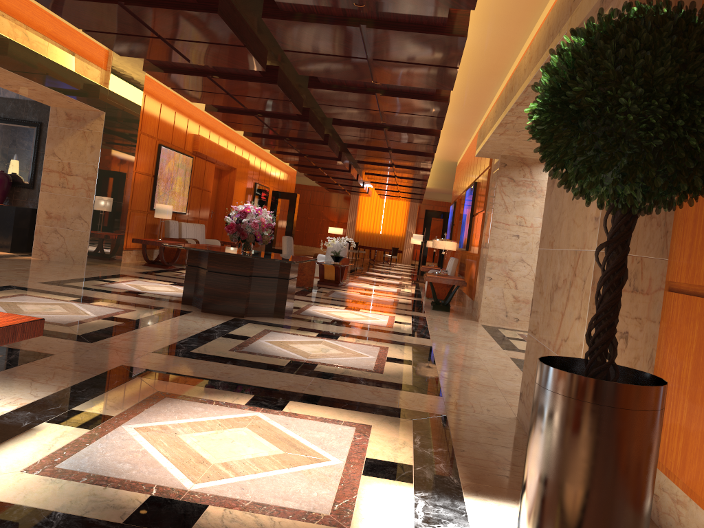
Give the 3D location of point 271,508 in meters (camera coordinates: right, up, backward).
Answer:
(-0.32, -1.06, -2.41)

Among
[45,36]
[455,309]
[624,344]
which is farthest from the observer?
[455,309]

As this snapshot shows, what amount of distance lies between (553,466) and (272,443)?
66.5 inches

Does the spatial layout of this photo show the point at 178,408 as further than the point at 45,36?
No

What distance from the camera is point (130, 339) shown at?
520 cm

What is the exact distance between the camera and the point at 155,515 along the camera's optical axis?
223 centimetres

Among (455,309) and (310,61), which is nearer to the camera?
(310,61)

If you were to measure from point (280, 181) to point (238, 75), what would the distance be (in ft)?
52.4

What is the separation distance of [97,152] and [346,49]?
5799mm

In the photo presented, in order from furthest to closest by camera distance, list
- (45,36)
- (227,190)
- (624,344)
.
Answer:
(227,190)
(45,36)
(624,344)

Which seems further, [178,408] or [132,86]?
[132,86]

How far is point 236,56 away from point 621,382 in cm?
709

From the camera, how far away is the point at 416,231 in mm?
34457

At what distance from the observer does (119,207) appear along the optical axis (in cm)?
1179

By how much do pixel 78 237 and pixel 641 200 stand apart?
10.7 meters

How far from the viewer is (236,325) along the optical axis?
21.6ft

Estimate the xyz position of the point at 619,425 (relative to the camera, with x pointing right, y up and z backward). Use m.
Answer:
(0.78, -0.54, -1.77)

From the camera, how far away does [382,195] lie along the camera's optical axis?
96.5 feet

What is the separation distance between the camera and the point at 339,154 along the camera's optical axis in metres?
18.0

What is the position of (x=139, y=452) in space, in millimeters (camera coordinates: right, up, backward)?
(-979, -978, -2804)

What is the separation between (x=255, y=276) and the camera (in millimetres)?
7310

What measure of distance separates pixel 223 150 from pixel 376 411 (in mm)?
14180

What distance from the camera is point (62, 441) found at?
2.82 metres
